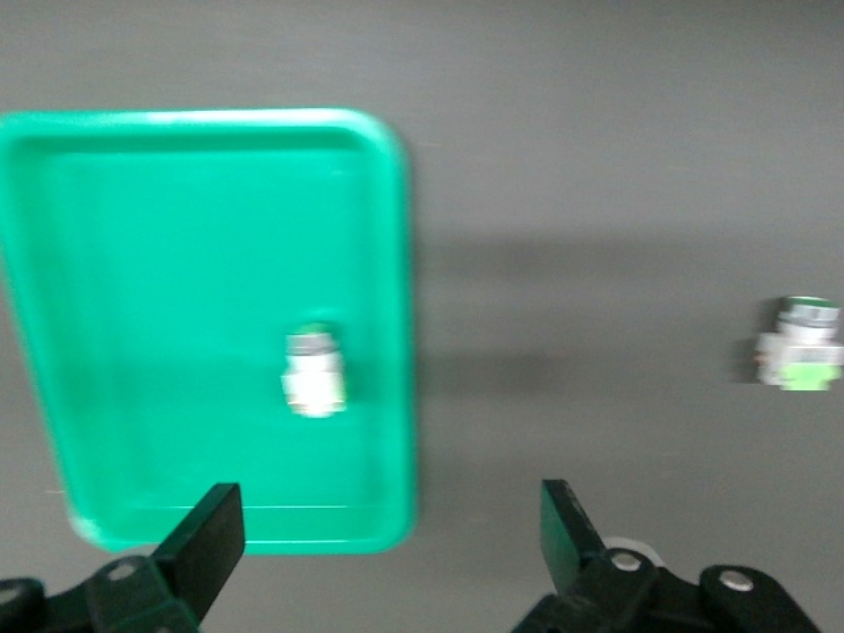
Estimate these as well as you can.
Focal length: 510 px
Depth-wise, along the approach, the green tray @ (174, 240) lies in front of the fingers by 20 cm.
The lateral and vertical move bringing the gripper in line with the green tray is 17 cm to the left and 10 cm up.
